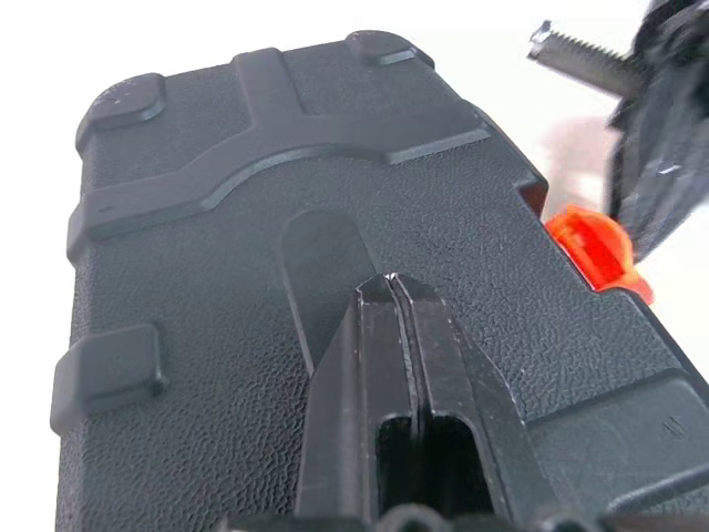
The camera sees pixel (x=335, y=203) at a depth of 13 centimetres.
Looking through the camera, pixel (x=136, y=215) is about 13 centimetres away.
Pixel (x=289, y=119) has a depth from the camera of 16 centimetres.
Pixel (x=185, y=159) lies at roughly 15 centimetres from the camera.
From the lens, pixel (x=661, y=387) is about 9 centimetres away.
